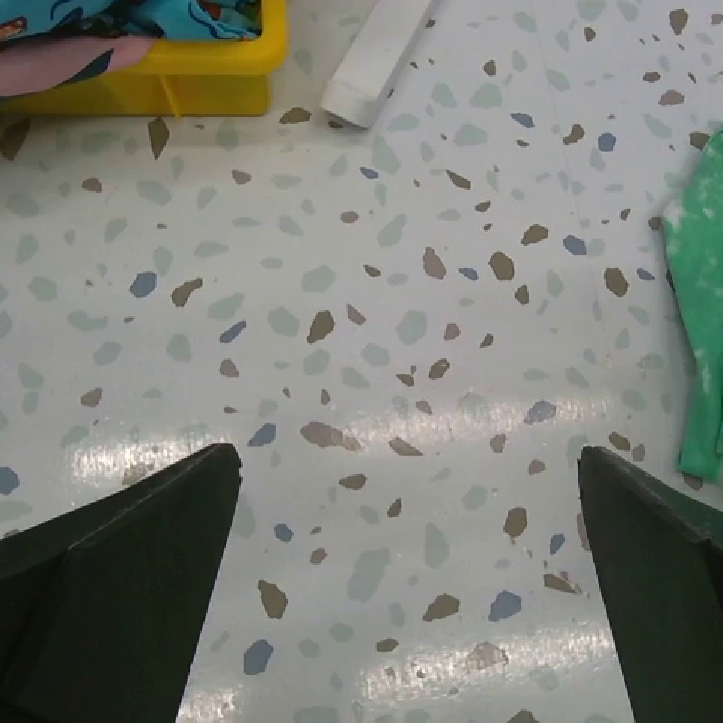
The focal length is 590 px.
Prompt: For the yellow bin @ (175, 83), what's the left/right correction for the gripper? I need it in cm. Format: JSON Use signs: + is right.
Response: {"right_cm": -13.0}

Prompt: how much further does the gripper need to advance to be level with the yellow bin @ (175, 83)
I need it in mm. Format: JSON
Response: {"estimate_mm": 236}

